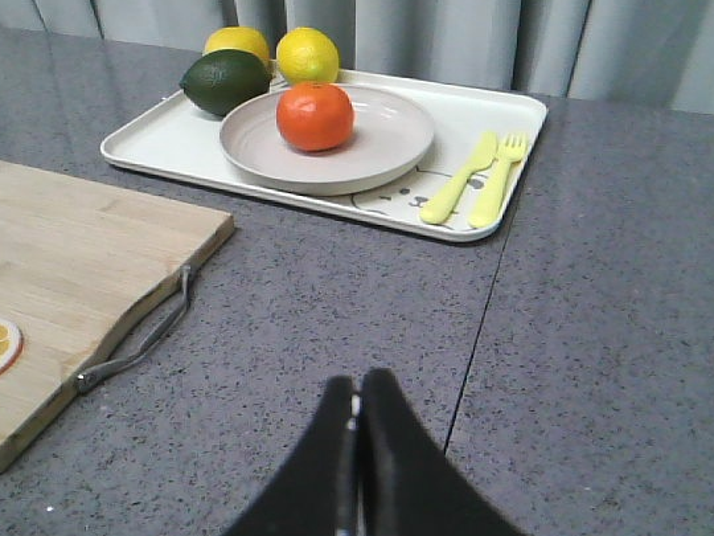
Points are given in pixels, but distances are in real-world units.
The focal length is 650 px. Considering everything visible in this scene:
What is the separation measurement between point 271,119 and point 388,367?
0.338 metres

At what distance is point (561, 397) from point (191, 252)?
0.268m

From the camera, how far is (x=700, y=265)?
473 mm

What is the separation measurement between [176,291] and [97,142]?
26.2cm

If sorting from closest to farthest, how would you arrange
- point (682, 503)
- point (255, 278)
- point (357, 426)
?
1. point (357, 426)
2. point (682, 503)
3. point (255, 278)

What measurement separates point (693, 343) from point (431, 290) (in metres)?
0.167

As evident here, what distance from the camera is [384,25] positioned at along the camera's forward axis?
73.6 cm

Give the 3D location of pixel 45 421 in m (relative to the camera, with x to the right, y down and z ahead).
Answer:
(-0.173, 0.085, 0.368)

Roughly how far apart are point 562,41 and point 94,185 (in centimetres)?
48.4

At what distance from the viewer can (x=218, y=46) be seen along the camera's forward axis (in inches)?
27.38

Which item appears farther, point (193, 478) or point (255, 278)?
point (255, 278)

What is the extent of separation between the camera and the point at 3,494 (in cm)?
33.9

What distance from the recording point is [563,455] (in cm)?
35.0

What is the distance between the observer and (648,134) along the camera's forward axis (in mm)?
632

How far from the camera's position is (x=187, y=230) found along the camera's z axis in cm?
49.1

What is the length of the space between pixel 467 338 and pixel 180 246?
216mm

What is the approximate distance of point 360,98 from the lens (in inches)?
26.59

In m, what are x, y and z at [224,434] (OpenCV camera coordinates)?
(-0.074, 0.092, 0.365)

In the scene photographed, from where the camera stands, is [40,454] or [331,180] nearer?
[40,454]

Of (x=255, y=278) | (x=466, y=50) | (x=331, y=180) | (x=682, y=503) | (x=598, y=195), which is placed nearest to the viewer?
(x=682, y=503)

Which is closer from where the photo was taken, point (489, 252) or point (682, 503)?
point (682, 503)

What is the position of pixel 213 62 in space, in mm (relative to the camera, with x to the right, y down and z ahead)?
(-142, -203, 639)

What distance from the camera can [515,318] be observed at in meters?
0.433
